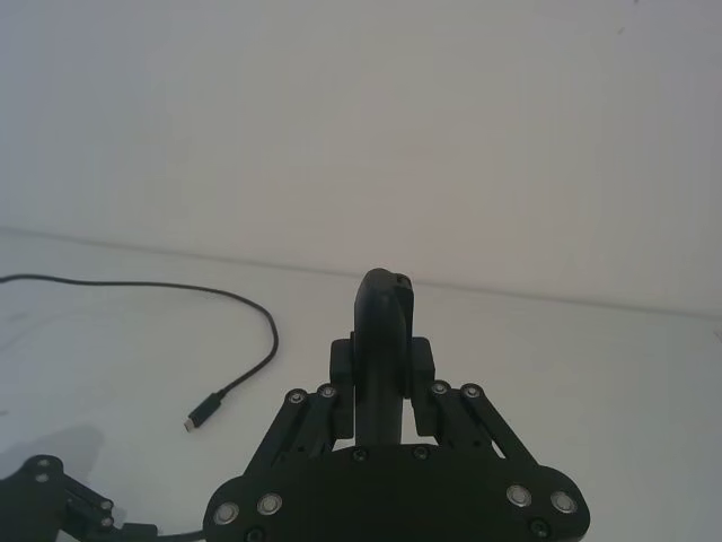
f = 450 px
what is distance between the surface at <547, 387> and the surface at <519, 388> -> 24 mm
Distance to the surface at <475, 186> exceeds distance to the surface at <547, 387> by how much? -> 156 mm
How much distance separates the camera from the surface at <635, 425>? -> 321 mm
